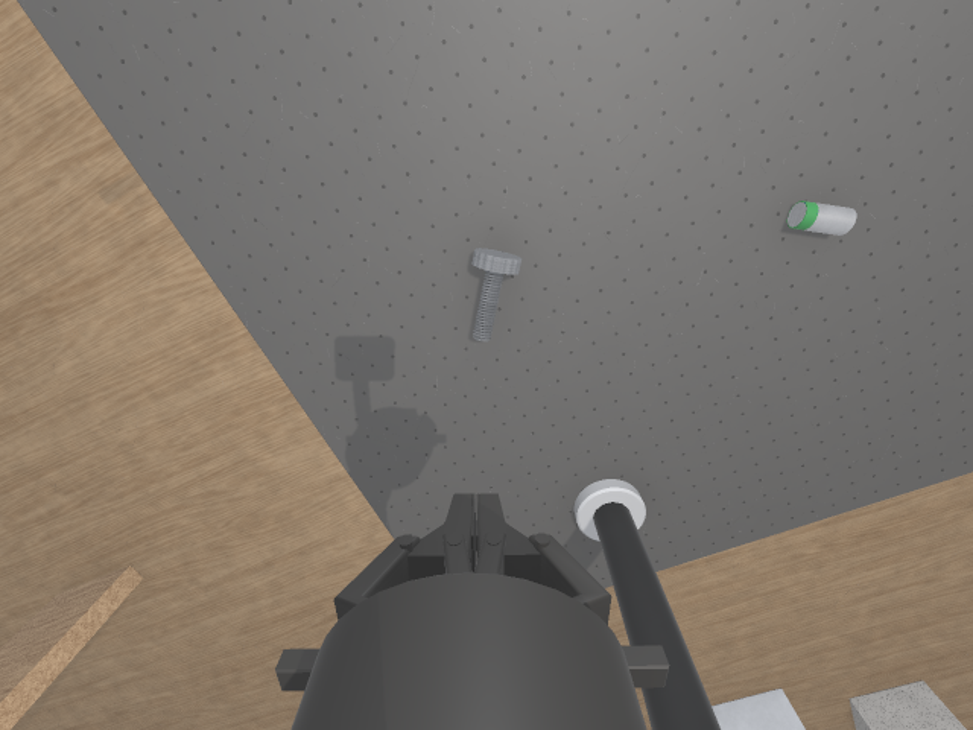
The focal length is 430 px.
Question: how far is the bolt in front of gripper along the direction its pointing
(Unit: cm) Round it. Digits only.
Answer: 30

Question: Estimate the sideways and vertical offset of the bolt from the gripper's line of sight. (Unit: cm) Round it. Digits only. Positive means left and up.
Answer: [-1, 2]

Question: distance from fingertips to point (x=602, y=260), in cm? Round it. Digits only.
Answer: 36

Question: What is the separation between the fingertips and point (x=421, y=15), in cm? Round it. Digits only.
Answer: 42

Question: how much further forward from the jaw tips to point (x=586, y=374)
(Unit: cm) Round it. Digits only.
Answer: 33

